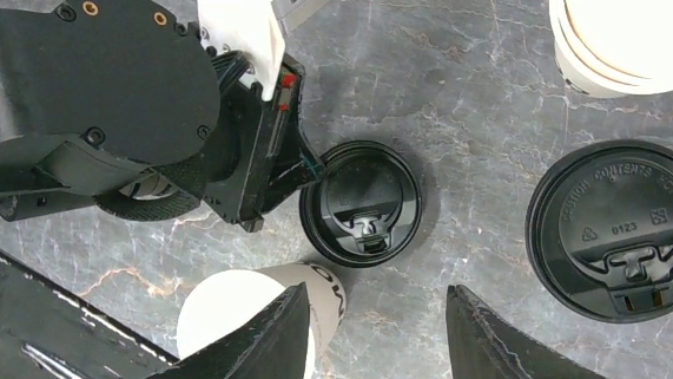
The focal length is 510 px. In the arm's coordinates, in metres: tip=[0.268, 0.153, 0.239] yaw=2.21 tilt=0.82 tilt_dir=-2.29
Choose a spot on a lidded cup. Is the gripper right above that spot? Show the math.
Lidded cup: pixel (625, 230)
Where the gripper would land: (449, 234)
Error right in the image ≈ 0.093 m
Error up in the image ≈ 0.013 m
Image right, in the arm's axes = (cos(yaw), sin(yaw)) = (cos(2.21), sin(2.21)) = (-0.597, 0.803)
Image up, in the arm's axes = (-sin(yaw), cos(yaw)) = (-0.803, -0.597)
Move = error right × image right + error up × image up = 0.093 × (-0.597, 0.803) + 0.013 × (-0.803, -0.597) = (-0.066, 0.067) m
Goal = tip + move = (0.268, 0.153) + (-0.066, 0.067) = (0.202, 0.220) m
Length of the move = √((-0.066)² + 0.067²) = 0.094 m
Lined up (within 0.02 m)? 0.094 ≥ 0.02, so no
